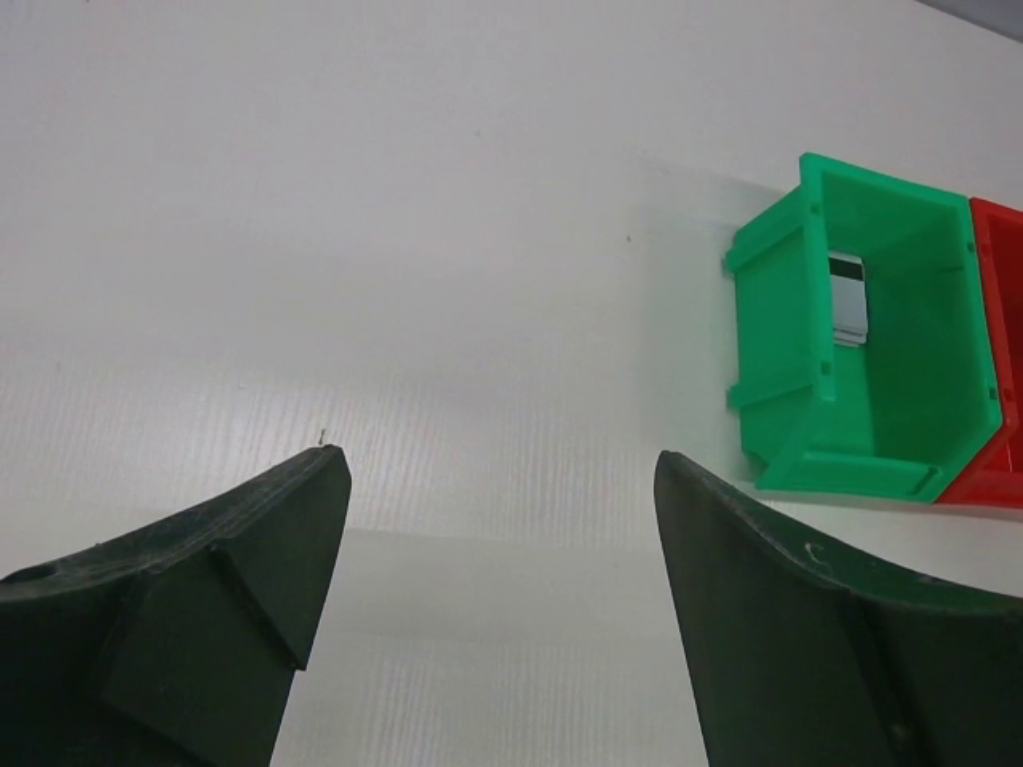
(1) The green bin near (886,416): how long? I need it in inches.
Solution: 7.1 inches
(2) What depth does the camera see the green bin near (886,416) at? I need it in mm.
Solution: 388 millimeters
